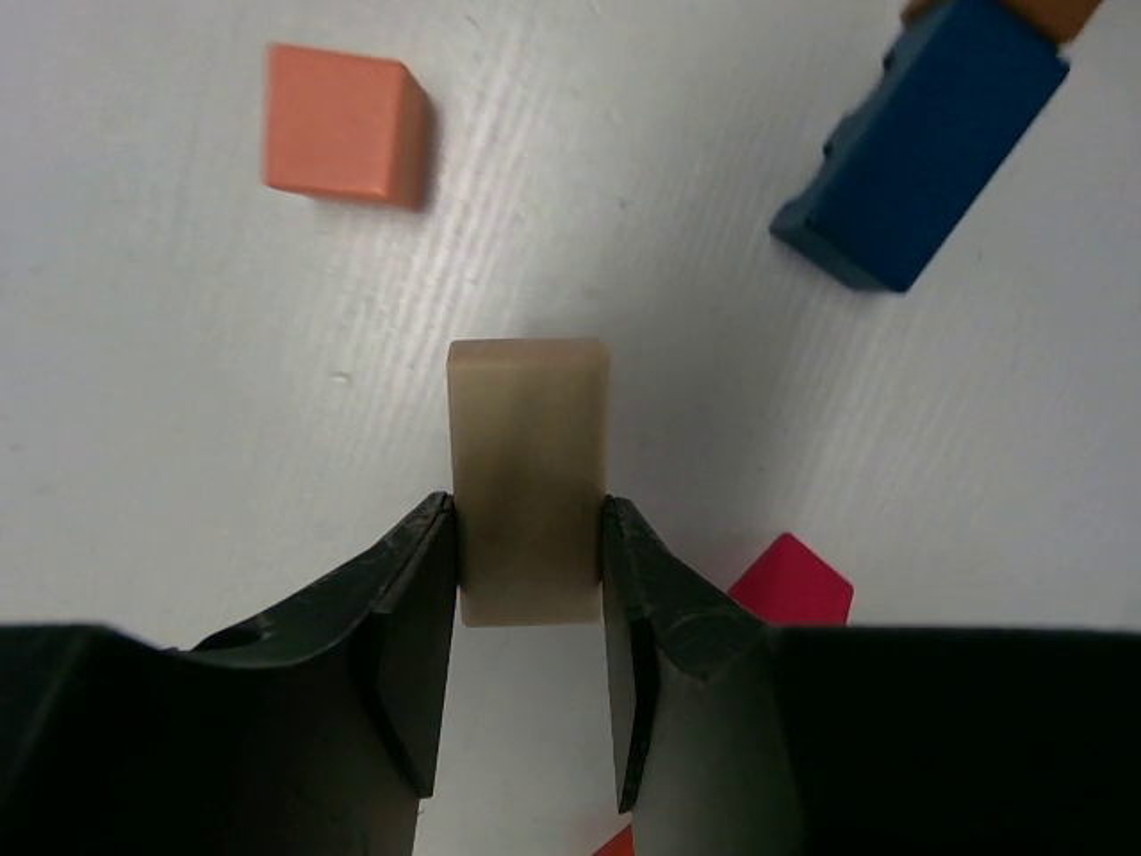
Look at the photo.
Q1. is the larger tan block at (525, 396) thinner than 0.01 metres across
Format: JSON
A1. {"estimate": false}

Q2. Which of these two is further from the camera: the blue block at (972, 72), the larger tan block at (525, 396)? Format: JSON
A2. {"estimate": "blue block"}

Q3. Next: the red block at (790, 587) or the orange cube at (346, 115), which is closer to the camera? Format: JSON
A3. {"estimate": "orange cube"}

